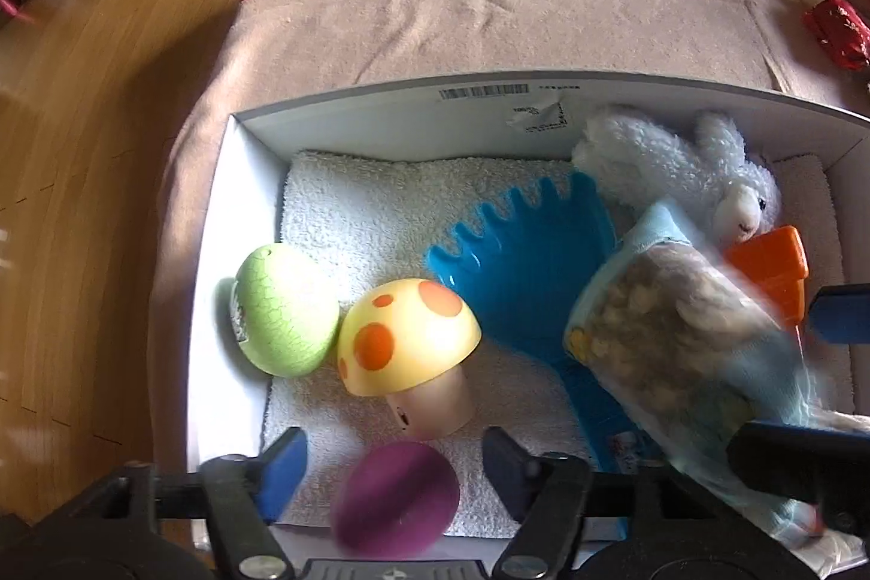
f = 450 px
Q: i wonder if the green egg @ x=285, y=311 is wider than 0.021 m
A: Yes
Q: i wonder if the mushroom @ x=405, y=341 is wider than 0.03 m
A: Yes
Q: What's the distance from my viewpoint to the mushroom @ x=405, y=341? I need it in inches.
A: Roughly 6.8 in from the viewpoint.
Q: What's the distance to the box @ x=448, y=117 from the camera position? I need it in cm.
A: Estimated at 18.7 cm.
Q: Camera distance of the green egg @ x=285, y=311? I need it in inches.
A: Depth: 6.8 in.
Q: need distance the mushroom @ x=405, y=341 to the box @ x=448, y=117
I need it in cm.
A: Around 10.5 cm.
